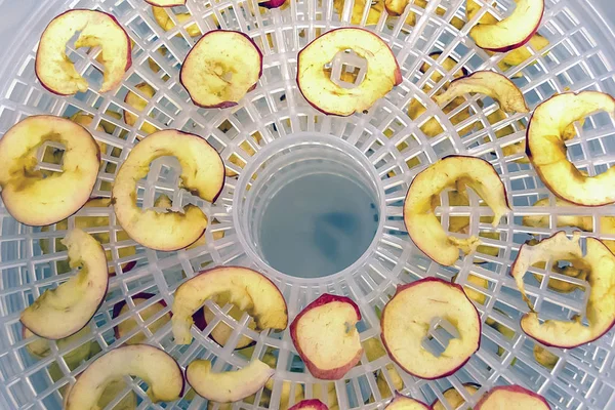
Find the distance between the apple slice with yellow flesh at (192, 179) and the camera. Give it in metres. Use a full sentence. The depth of the apple slice with yellow flesh at (192, 179) is 0.474 m.
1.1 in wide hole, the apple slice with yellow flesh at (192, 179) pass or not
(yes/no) No.
